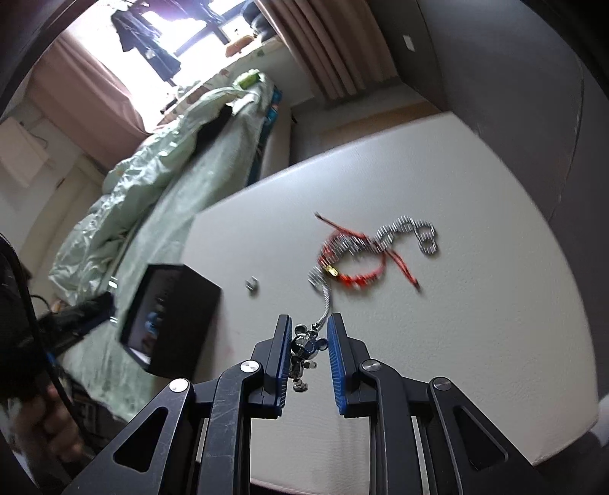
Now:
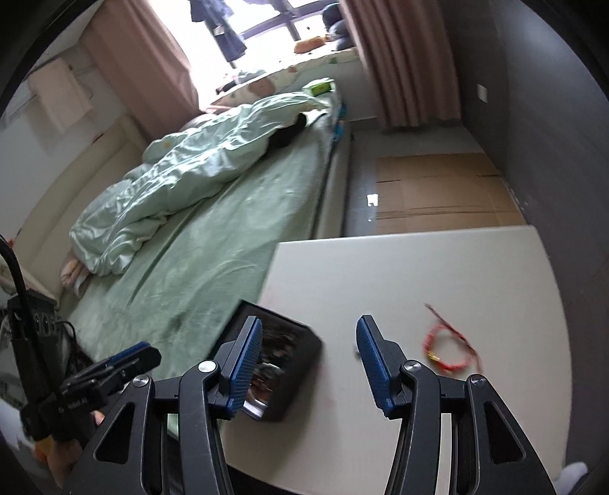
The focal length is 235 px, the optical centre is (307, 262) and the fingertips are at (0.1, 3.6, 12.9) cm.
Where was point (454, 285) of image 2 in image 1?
[352, 190]
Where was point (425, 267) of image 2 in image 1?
[320, 184]
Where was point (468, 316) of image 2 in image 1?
[371, 211]
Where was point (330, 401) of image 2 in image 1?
[229, 349]
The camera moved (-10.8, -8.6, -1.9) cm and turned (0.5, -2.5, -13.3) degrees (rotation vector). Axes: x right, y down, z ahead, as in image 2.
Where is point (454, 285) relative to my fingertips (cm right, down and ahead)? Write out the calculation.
In image 1: (352, 190)
Lens distortion: too large to triangulate
Depth by eye ~ 24.5 cm
Right of the camera ~ 17.8 cm
Down from the camera ~ 2.8 cm
Offset = (right, down, depth) - fingertips = (17.8, 2.8, 24.5) - (0.1, 3.6, 12.9) = (17.7, -0.8, 11.6) cm
Would the fingertips close on that exact spot? no
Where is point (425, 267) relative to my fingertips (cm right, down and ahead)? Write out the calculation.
In image 1: (320, 184)
Lens distortion: too large to triangulate
Depth by eye ~ 27.6 cm
Right of the camera ~ 15.2 cm
Down from the camera ~ 0.7 cm
Offset = (right, down, depth) - fingertips = (15.2, 0.7, 27.6) - (0.1, 3.6, 12.9) = (15.1, -2.9, 14.7) cm
Would the fingertips close on that exact spot? no
